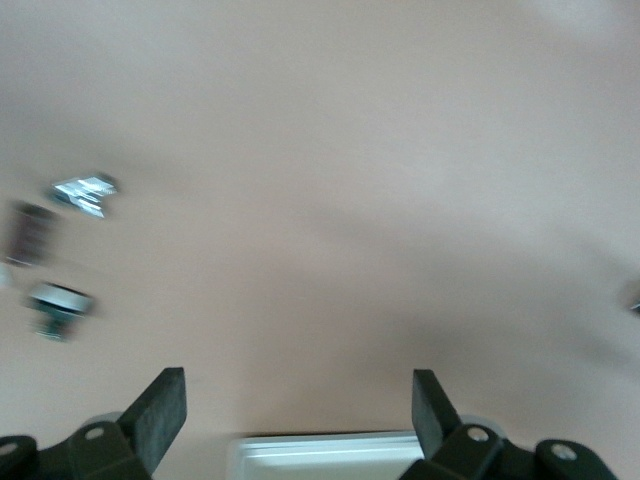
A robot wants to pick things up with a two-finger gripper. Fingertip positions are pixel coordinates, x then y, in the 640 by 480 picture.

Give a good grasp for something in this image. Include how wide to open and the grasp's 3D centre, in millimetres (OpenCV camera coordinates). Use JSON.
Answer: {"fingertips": [[11, 231], [58, 245]], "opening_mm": 47, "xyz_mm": [-308, -6, 411]}

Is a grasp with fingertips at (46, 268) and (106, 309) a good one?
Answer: No

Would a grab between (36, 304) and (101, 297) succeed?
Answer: Yes

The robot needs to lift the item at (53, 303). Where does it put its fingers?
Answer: [[30, 278], [95, 328]]

